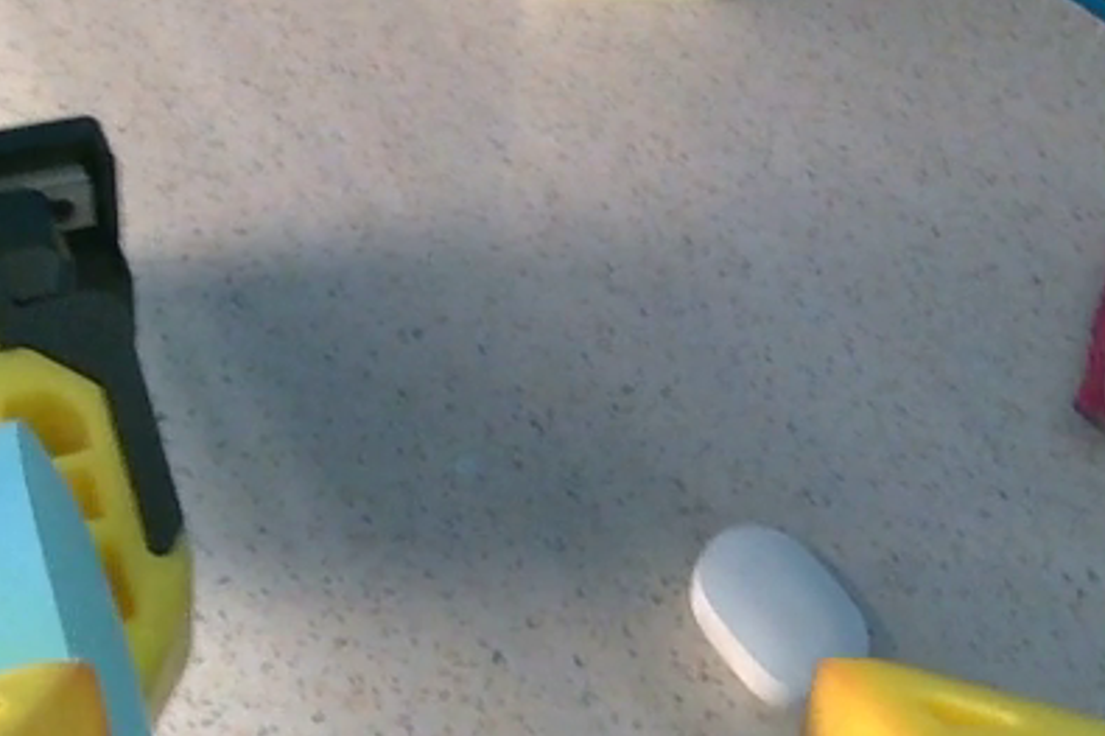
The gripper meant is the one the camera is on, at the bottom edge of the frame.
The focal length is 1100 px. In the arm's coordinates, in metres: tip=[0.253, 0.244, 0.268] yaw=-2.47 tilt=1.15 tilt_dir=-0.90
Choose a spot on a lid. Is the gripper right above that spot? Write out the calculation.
Lid: pixel (60, 566)
Going straight down, the gripper lands: below the picture
Offset right in the picture ≈ -0.039 m
Offset up in the picture ≈ 0.017 m
Picture right, in the arm's axes = (cos(yaw), sin(yaw)) = (cos(-2.47), sin(-2.47)) = (-0.783, -0.622)
Picture up, in the arm's axes = (-sin(yaw), cos(yaw)) = (0.622, -0.783)
Move = offset right * picture right + offset up * picture up = -0.039 * (-0.783, -0.622) + 0.017 * (0.622, -0.783) = (0.041, 0.011) m
Target = tip + move = (0.253, 0.244) + (0.041, 0.011) = (0.294, 0.255) m
Length of the move = sqrt(0.041^2 + 0.011^2) = 0.042 m
Lined up (within 0.02 m)? 0.042 >= 0.02, so no
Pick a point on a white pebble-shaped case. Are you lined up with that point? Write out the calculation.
White pebble-shaped case: pixel (781, 614)
Going straight down, the gripper lands: below the picture
Offset right in the picture ≈ 0.107 m
Offset up in the picture ≈ 0.112 m
Picture right, in the arm's axes = (cos(yaw), sin(yaw)) = (cos(-2.47), sin(-2.47)) = (-0.783, -0.622)
Picture up, in the arm's axes = (-sin(yaw), cos(yaw)) = (0.622, -0.783)
Move = offset right * picture right + offset up * picture up = 0.107 * (-0.783, -0.622) + 0.112 * (0.622, -0.783) = (-0.014, -0.154) m
Target = tip + move = (0.253, 0.244) + (-0.014, -0.154) = (0.239, 0.090) m
Length of the move = sqrt((-0.014)^2 + (-0.154)^2) = 0.155 m
Lined up (within 0.02 m)? 0.155 >= 0.02, so no
